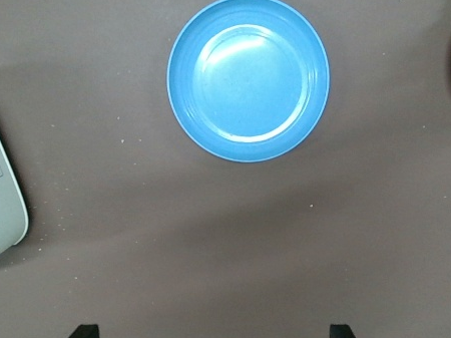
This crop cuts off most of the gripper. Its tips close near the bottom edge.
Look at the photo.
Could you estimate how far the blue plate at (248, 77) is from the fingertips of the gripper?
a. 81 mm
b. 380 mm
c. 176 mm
b. 380 mm

